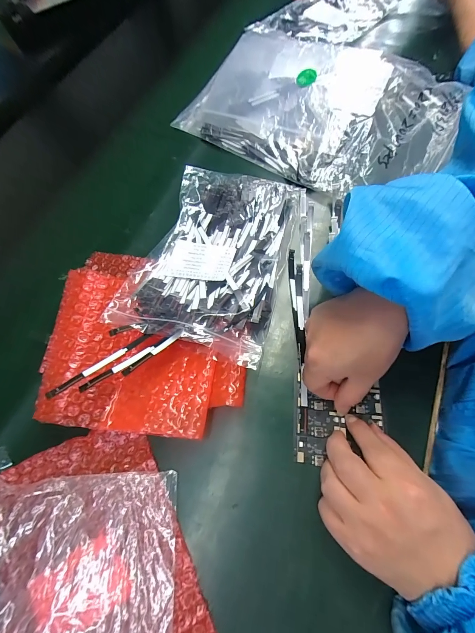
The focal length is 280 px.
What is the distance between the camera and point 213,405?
242 mm

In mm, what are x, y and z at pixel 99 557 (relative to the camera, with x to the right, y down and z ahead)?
(-106, 186, 217)

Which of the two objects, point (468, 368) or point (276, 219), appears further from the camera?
point (276, 219)

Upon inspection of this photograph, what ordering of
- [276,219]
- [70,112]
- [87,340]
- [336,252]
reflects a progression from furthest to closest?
[70,112] → [276,219] → [87,340] → [336,252]

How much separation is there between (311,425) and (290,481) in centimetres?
4.8

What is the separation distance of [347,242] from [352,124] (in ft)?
0.782

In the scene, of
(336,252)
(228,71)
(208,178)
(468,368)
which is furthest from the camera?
(228,71)

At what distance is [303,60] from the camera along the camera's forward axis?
36.6cm

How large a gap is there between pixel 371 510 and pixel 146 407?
0.180 metres

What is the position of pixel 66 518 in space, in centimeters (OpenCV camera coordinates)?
(-13.6, 16.2, 22.5)

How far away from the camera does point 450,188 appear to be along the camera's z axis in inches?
7.01

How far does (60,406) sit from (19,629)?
0.149 metres

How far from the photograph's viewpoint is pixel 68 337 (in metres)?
0.256

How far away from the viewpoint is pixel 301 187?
34.9cm

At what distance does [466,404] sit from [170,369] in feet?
0.796

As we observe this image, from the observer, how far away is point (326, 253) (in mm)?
206

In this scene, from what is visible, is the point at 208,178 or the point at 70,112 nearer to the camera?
the point at 208,178

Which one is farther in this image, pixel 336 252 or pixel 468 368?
pixel 468 368

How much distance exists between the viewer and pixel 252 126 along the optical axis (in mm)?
375

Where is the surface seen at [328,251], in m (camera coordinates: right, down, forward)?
(0.066, -0.047, 0.204)

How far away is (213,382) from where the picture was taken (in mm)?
253

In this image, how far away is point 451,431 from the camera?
227 mm

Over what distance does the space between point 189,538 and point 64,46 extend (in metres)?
1.037
